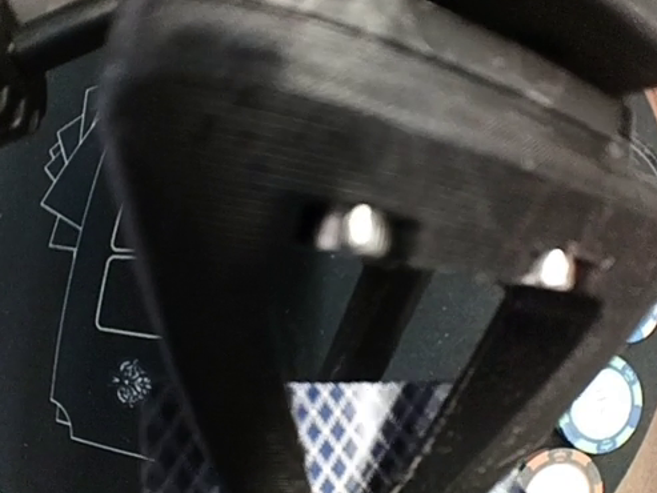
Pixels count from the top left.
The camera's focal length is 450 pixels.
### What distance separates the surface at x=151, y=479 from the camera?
Estimated at 6.7 cm.

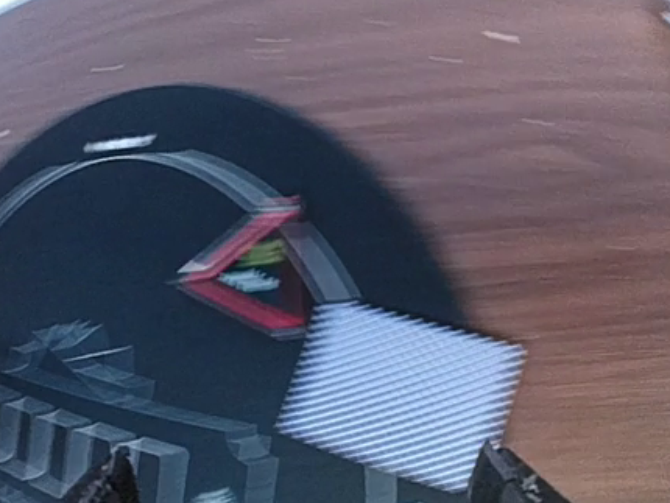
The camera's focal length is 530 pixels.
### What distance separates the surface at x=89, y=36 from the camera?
Estimated at 38.4 cm.

